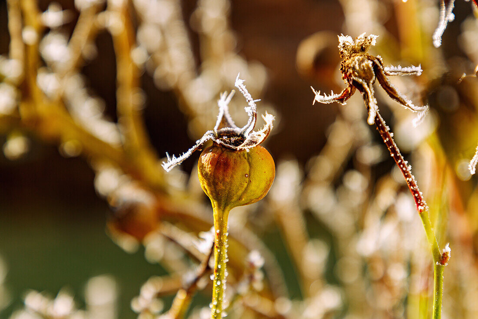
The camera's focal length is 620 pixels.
The camera sees the dried seed pod seen at (235, 176) at a depth of 12 cm.
The green stem seen at (219, 262) sits 12 cm from the camera.
In this image, the depth of the reddish stem seen at (400, 162) is roughly 12 cm.
A string stretched from the dried seed pod seen at (235, 176) to the green stem seen at (219, 262) would measure 2 cm.
In camera coordinates, the spot at pixel (243, 172) has a depth of 12 cm.
The z-distance from the camera to the spot at pixel (238, 147) is 12 cm.
In this image, the depth of the spot at pixel (267, 162) is roughly 12 cm.
